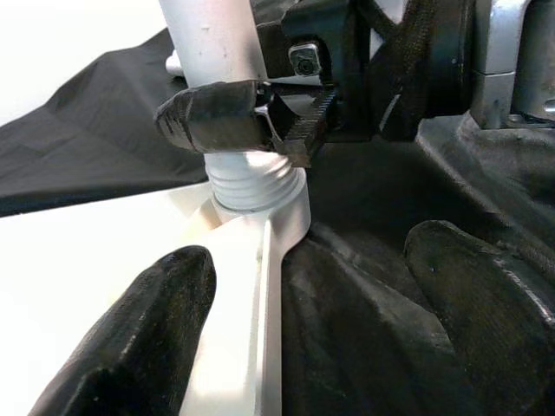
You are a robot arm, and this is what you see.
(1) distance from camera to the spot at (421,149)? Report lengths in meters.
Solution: I'd estimate 0.248 m.
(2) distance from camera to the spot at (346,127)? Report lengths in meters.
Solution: I'd estimate 0.132 m.
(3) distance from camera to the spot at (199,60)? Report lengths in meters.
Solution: I'd estimate 0.140 m.
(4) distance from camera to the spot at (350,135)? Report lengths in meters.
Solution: I'd estimate 0.135 m.
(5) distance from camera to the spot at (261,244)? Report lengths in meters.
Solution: I'd estimate 0.184 m.
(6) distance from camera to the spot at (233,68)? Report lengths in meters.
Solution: I'd estimate 0.141 m.
